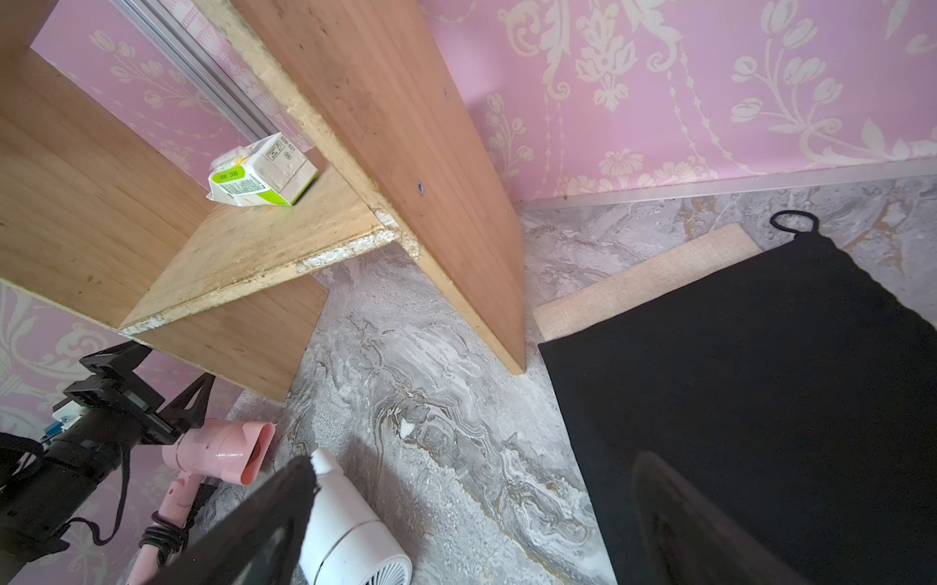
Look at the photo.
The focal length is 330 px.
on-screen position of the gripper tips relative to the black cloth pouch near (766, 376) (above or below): below
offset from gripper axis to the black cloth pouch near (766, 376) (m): 0.210 right; 0.070 down
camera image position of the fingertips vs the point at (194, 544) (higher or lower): higher
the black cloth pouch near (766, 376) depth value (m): 0.233
